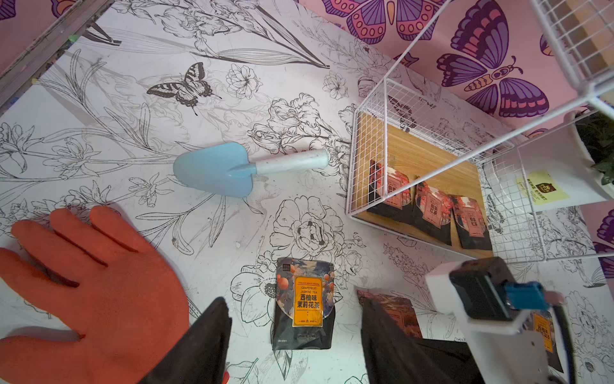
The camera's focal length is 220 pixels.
From the camera's viewpoint, would 'go right of the blue trowel located at 216,168' be a good hint for finding the orange glove located at 93,292? -> no
When shrinking the frame from the right edge only, which survives the crop longest, the blue trowel located at 216,168 or the orange glove located at 93,292? -> the orange glove
